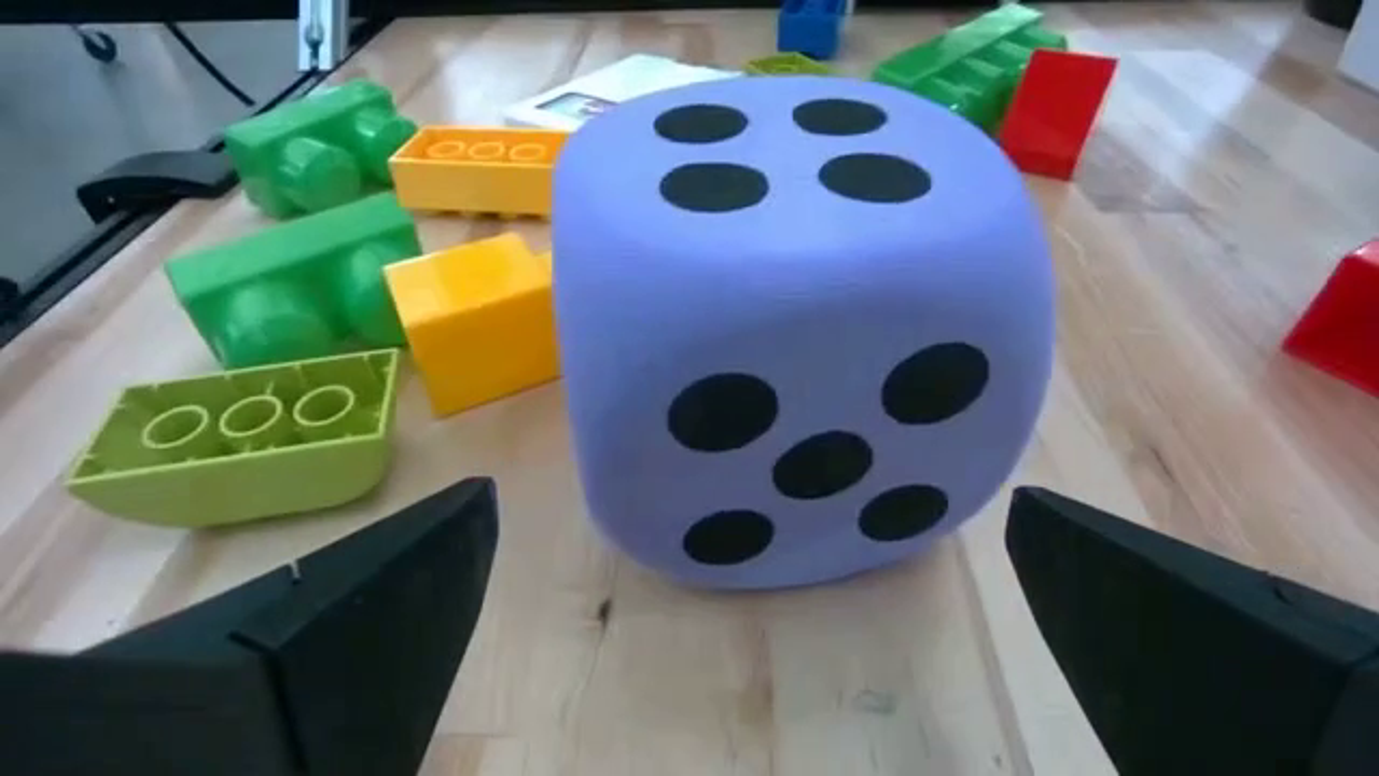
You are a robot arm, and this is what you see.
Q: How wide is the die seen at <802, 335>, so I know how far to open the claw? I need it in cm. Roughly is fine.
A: 7 centimetres
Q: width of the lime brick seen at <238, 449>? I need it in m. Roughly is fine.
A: 0.04 metres
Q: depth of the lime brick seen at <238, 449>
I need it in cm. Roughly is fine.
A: 16 centimetres
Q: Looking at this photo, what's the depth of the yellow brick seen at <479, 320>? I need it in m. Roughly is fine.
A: 0.17 metres
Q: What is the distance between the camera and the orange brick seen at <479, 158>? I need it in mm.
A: 256 millimetres
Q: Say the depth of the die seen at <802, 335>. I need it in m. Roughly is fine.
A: 0.09 metres
